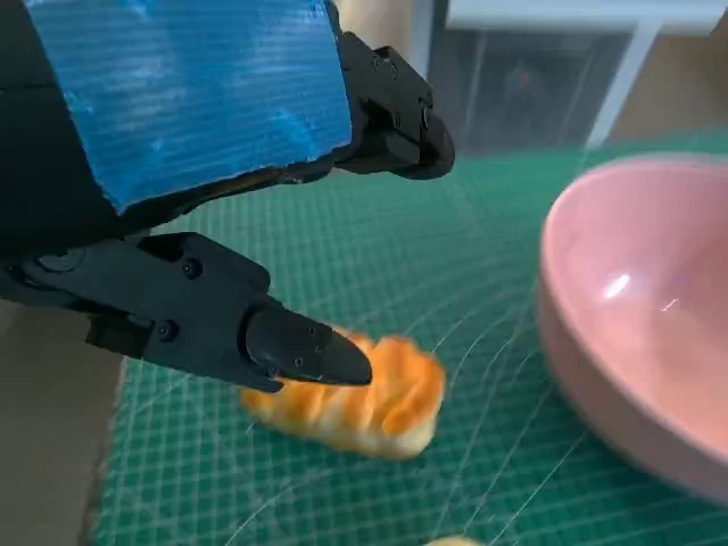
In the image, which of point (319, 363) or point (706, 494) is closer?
point (319, 363)

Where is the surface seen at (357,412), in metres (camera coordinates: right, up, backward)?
(-0.002, -0.069, -0.225)

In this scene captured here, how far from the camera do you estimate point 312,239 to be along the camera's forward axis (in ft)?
1.170

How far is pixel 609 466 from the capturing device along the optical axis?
0.795 ft

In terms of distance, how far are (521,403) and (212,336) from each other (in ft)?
0.737

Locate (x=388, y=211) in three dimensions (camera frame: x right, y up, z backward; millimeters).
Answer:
(22, 55, -380)

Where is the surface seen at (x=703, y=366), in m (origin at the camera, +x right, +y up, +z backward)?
(0.212, -0.056, -0.274)

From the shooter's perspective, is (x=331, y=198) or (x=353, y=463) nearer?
(x=353, y=463)

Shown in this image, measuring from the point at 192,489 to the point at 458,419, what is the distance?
0.151 meters

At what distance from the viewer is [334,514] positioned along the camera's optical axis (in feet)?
0.740

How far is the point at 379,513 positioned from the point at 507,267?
19.8 cm

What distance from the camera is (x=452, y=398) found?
0.880 feet

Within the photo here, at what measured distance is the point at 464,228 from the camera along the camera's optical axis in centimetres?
36.7

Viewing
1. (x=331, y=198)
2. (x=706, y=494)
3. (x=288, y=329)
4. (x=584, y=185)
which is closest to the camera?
(x=288, y=329)

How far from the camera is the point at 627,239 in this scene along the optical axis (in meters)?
0.288

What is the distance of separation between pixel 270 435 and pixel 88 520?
9.7 cm

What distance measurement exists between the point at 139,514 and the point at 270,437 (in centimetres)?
7.3

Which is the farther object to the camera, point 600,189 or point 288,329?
point 600,189

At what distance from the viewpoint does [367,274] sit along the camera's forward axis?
332 mm

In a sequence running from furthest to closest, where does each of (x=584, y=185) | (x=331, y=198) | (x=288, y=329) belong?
1. (x=331, y=198)
2. (x=584, y=185)
3. (x=288, y=329)

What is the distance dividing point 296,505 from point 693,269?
0.283 metres

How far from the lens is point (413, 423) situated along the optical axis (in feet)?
0.730

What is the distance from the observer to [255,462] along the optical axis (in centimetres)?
24.2
